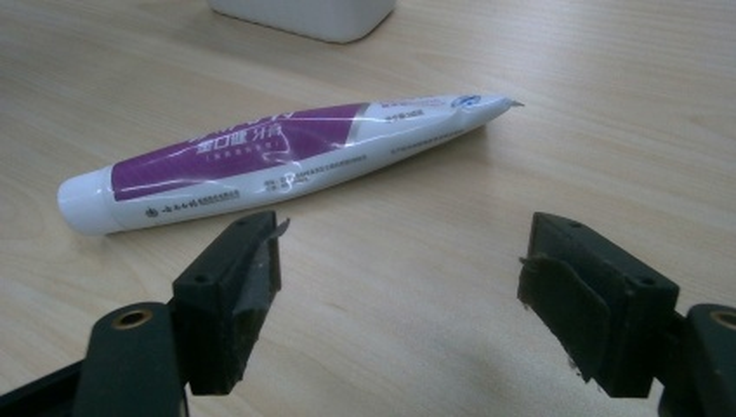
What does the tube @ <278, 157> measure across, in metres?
0.036 metres
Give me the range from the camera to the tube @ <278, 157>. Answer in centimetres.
16.1 centimetres
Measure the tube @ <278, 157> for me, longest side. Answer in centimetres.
18.8 centimetres
